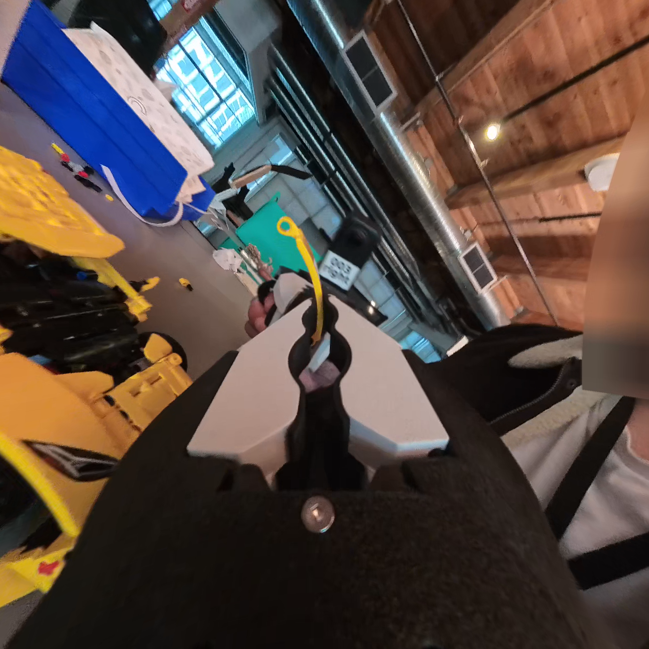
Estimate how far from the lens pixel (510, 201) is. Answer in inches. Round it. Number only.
136

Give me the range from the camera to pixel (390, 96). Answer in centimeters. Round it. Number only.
299

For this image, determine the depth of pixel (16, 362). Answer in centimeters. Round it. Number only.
8

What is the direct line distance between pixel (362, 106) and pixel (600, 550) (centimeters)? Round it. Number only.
401

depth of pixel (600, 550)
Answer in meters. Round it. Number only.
0.19

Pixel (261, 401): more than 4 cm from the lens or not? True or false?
True.

